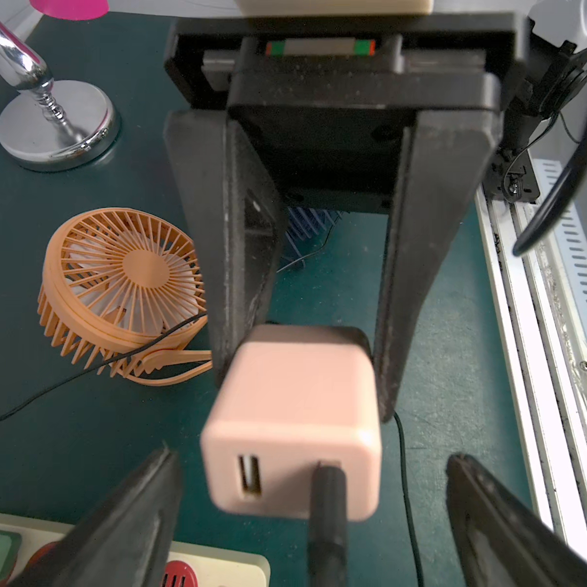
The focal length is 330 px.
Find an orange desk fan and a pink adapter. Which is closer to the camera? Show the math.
Orange desk fan: pixel (124, 289), depth ≈ 25.3 cm
Pink adapter: pixel (296, 407), depth ≈ 7.7 cm
Depths: 7.7 < 25.3
Answer: pink adapter
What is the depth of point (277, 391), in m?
0.081
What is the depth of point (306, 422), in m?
0.074
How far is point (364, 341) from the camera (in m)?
0.096
